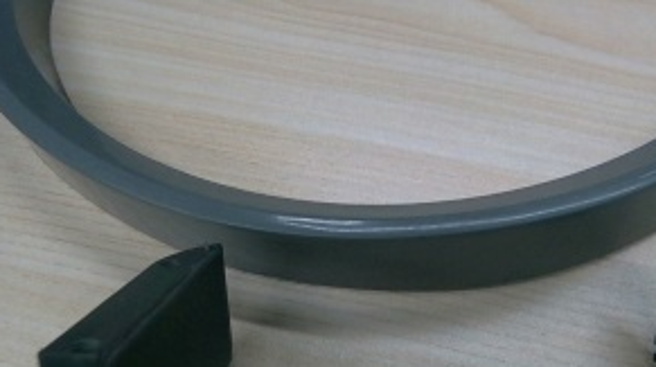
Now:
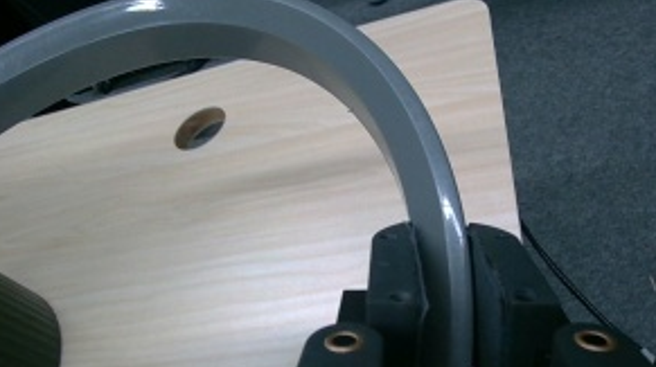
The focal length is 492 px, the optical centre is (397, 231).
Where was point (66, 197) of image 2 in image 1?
out of view
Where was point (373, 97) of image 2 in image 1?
moved
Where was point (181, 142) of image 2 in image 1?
out of view
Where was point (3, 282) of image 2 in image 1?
out of view
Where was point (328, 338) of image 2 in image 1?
on the gripper
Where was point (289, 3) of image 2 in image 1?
moved
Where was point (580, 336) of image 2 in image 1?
on the gripper
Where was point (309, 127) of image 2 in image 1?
out of view
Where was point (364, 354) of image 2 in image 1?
on the gripper
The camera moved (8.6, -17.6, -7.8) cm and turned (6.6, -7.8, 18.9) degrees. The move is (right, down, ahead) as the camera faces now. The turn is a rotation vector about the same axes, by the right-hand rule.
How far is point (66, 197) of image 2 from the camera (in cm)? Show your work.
Same point in image 1: out of view, so can't triangulate
Depth ≈ 42.0 cm
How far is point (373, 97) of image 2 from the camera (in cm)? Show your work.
Same point in image 1: it moved, so can't triangulate
Depth ≈ 12.7 cm
